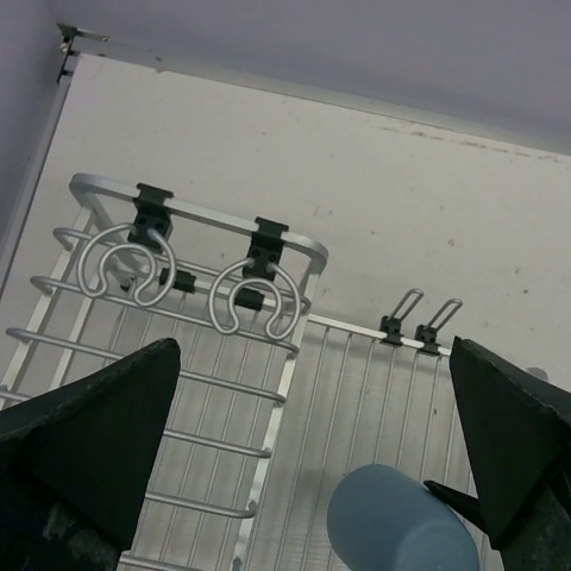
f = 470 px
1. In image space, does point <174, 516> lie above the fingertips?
no
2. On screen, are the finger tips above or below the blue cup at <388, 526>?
above
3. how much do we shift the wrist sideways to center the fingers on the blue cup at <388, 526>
right: 3.9 centimeters
